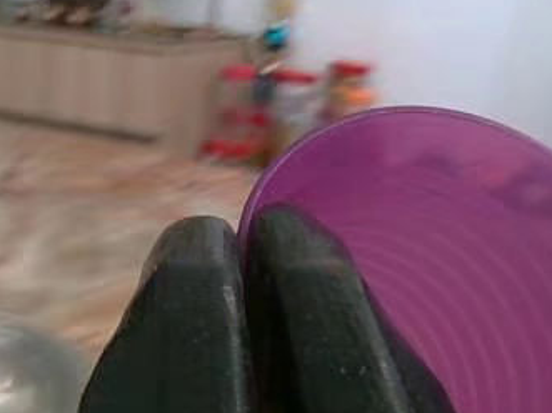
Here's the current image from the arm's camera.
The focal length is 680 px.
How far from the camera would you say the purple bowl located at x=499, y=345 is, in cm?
13.2
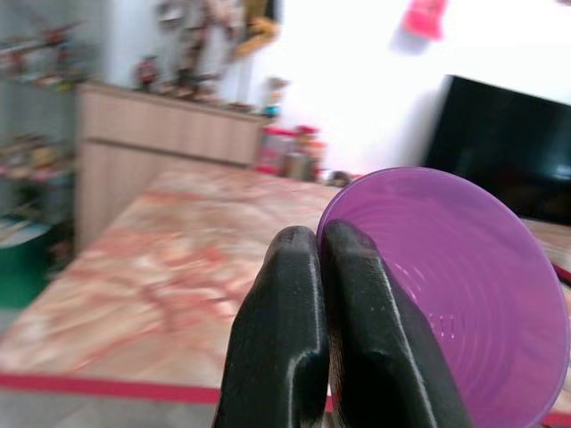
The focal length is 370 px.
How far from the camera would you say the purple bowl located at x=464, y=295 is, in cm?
12.5
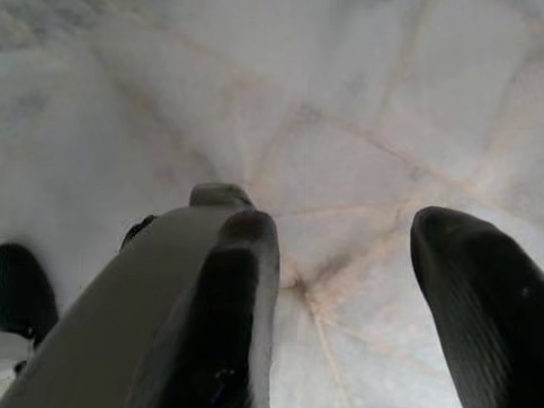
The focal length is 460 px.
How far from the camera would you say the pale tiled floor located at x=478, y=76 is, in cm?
60.8
